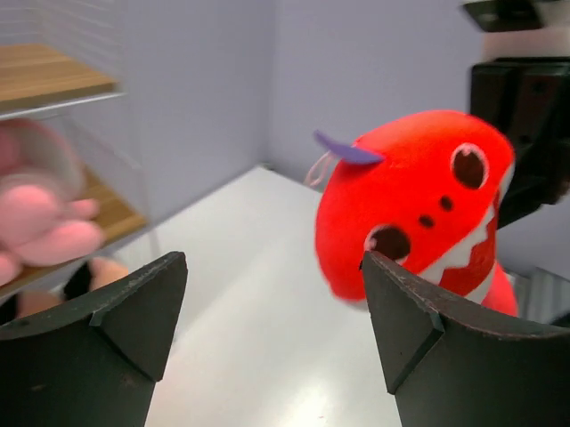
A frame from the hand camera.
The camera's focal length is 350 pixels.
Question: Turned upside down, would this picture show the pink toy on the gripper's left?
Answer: No

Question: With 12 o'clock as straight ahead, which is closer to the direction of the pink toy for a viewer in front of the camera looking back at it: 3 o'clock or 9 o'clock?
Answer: 3 o'clock

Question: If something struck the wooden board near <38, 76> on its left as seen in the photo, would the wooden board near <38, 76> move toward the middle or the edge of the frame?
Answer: The middle

